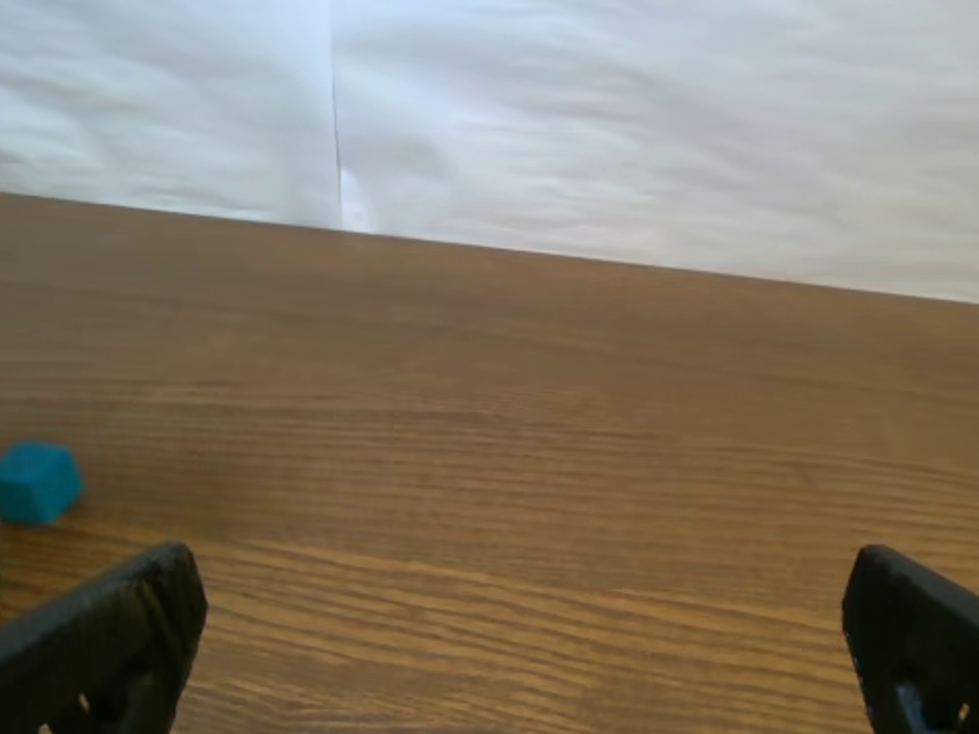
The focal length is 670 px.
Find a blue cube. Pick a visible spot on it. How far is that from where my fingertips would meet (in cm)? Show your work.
Where the fingertips would meet: pixel (522, 579), depth ≈ 9.9 cm
Blue cube: pixel (33, 484), depth ≈ 30.6 cm
Ahead = object depth - fingertip depth = 30.6 - 9.9 = 20.7 cm
Right of the fingertips ≈ -22.5 cm
Down from the fingertips ≈ 2.0 cm
Straight-line distance = √(ahead² + right² + down²) = √(20.7² + (-22.5)² + 2.0²) = 30.6 cm
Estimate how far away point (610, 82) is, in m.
0.550
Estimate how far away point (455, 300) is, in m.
0.546
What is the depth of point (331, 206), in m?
0.638
